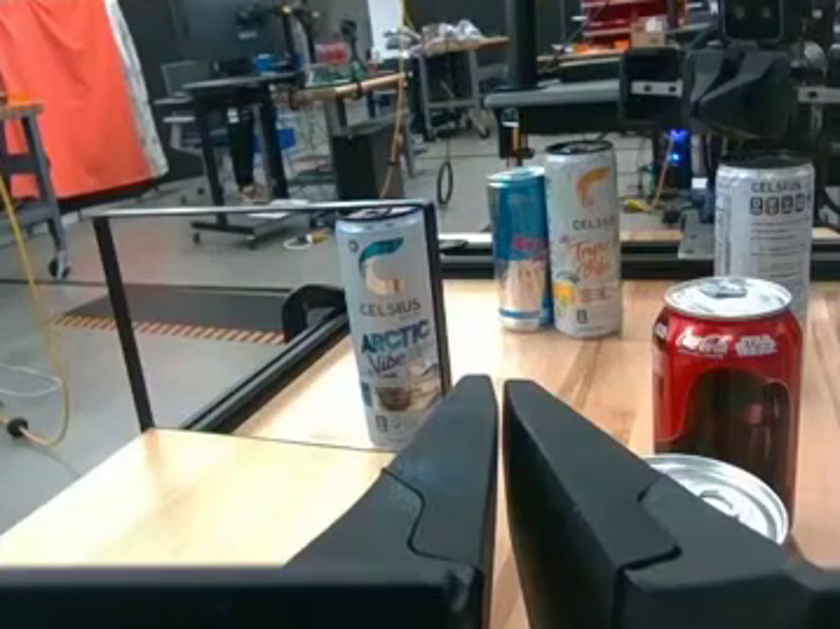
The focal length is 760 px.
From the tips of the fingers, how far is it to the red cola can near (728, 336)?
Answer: about 0.24 metres
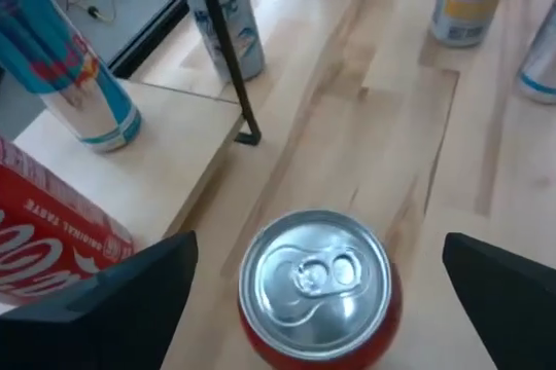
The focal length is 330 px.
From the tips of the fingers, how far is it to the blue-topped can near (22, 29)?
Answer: about 0.21 metres
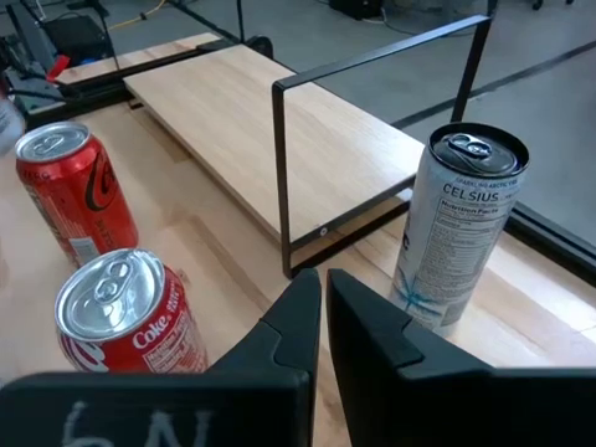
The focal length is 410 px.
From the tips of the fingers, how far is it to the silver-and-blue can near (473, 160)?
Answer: about 0.15 metres
